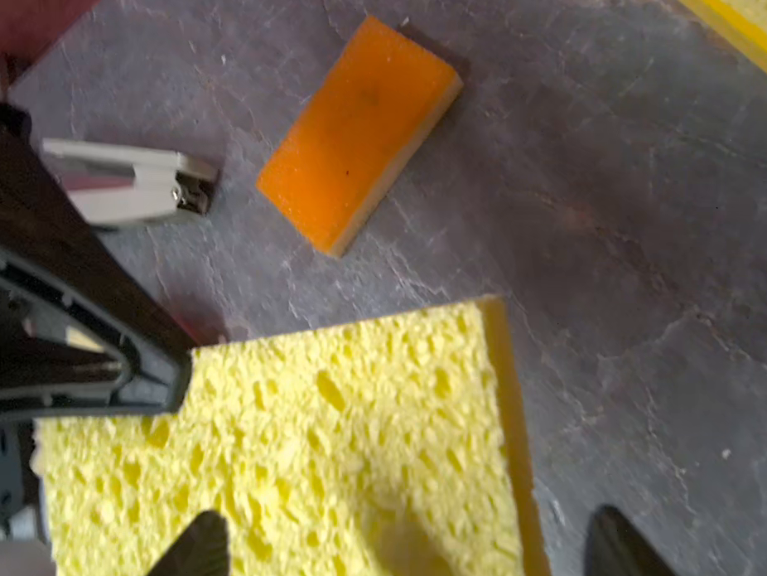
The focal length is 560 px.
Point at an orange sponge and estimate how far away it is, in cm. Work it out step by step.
Location: (388, 89)
Edge pixels: (294, 225), (418, 45)
Apparent size = √((418 - 294)² + (225 - 45)²) = 219 px
Real size ≈ 11.4 cm
Depth = focal length · real size / apparent size = 560 · 11.4 / 219 = 29.2 cm
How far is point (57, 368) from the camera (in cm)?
13.9
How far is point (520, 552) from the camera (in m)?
0.097
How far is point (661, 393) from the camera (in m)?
0.230
